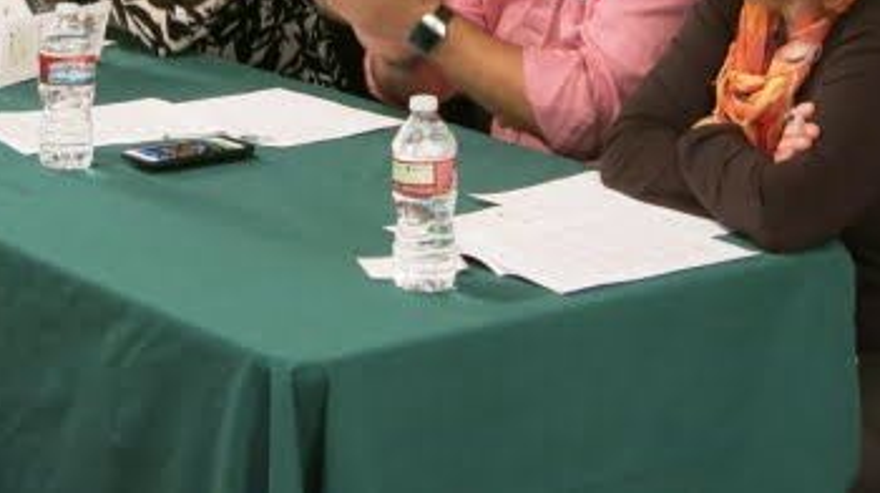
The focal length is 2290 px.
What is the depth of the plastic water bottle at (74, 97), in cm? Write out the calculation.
Edges: (73, 3), (61, 170)
Real span across the line of sight ≈ 20.7 cm
Span in the image = sqrt((73 - 61)^2 + (170 - 3)^2) = 167 px
Distance = focal length * real span / span in the image = 2290 * 20.7 / 167 = 283.9 cm
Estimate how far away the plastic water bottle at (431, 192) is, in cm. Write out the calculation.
Edges: (419, 95), (428, 292)
Real span across the line of sight ≈ 20.1 cm
Span in the image = sqrt((428 - 419)^2 + (292 - 95)^2) = 197 px
Distance = focal length * real span / span in the image = 2290 * 20.1 / 197 = 233.6 cm
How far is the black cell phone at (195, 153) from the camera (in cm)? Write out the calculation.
Edges: (122, 159), (254, 146)
Real span across the line of sight ≈ 16.4 cm
Span in the image = sqrt((254 - 122)^2 + (159 - 146)^2) = 133 px
Distance = focal length * real span / span in the image = 2290 * 16.4 / 133 = 282.4 cm
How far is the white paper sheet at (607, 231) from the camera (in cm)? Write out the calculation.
Edges: (457, 220), (756, 252)
Real span across the line of sight ≈ 32.2 cm
Span in the image = sqrt((756 - 457)^2 + (252 - 220)^2) = 301 px
Distance = focal length * real span / span in the image = 2290 * 32.2 / 301 = 245.0 cm
